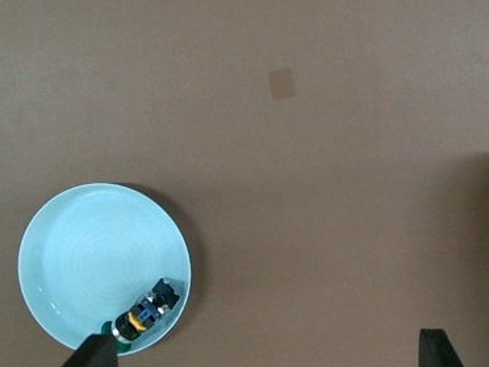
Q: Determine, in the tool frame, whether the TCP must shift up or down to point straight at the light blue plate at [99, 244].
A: It's down in the gripper's frame.
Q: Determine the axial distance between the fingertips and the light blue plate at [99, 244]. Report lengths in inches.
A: Around 14.6 in to go.
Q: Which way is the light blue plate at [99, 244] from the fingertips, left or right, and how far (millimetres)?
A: I'd say 209 mm left.
